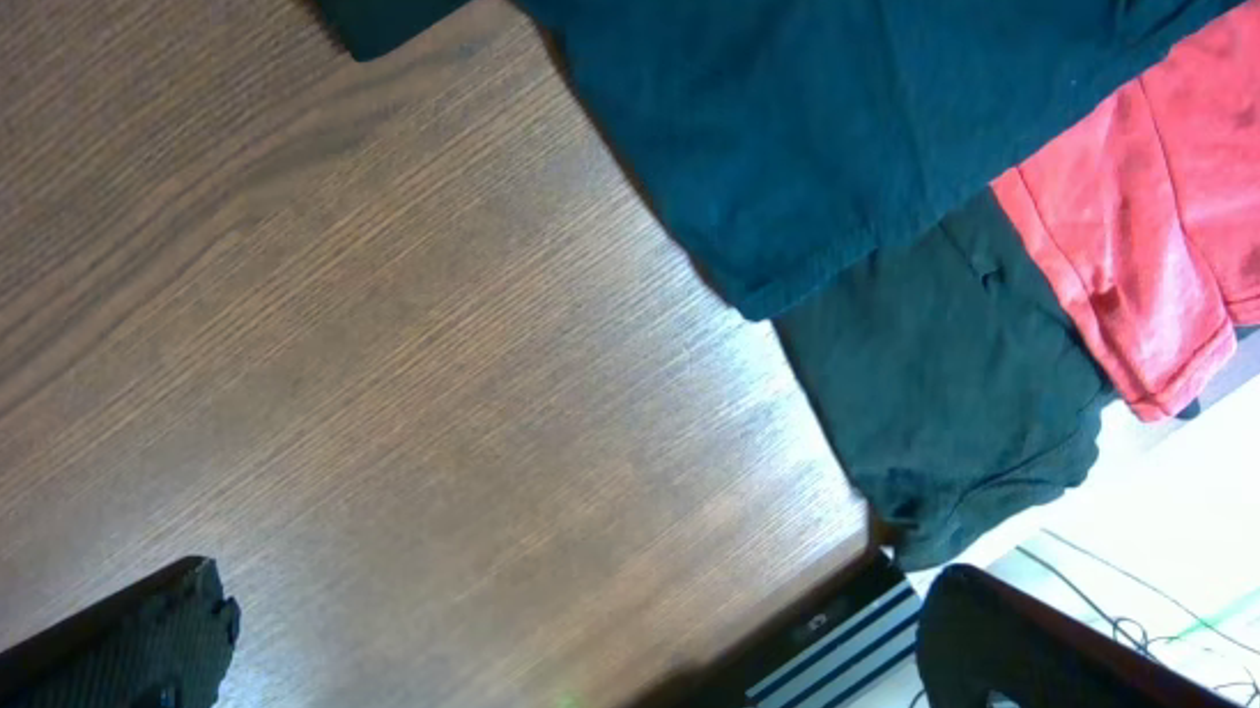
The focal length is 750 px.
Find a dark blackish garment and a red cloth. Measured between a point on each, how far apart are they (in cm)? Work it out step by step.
Dark blackish garment: pixel (959, 394), depth: about 34.2 cm
Red cloth: pixel (1159, 203), depth: about 31.5 cm
Offset in the image plane: about 11.1 cm
Depth offset = 34.2 - 31.5 = 2.7 cm
Total distance = sqrt(offset in the image plane^2 + depth offset^2) = sqrt(11.1^2 + 2.7^2) = 11.4 cm
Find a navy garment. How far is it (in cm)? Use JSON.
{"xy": [833, 63], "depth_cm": 25.9}
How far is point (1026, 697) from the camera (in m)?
0.074
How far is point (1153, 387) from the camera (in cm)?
33.7
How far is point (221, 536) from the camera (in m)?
0.300
